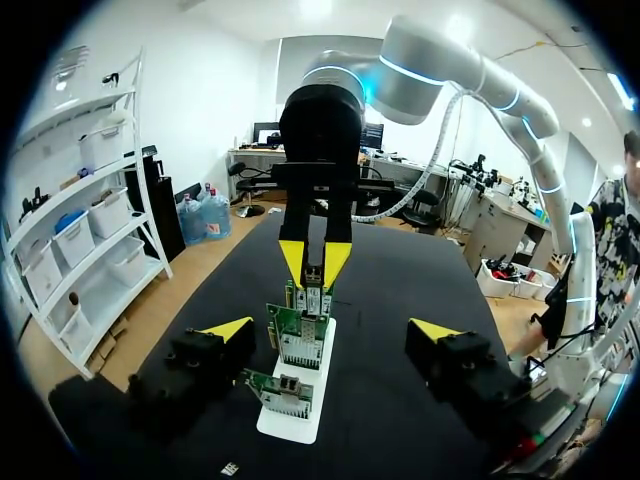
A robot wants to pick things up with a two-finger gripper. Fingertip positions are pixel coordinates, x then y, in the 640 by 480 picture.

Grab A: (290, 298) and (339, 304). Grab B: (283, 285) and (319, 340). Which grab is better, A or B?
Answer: A

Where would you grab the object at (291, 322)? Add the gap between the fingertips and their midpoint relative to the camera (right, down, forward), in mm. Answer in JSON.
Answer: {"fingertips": [[259, 312], [338, 307]], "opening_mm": 79, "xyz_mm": [-30, 65, 198]}

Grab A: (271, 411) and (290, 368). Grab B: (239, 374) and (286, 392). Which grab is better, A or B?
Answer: A

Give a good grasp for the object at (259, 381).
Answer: [[237, 383], [321, 389]]

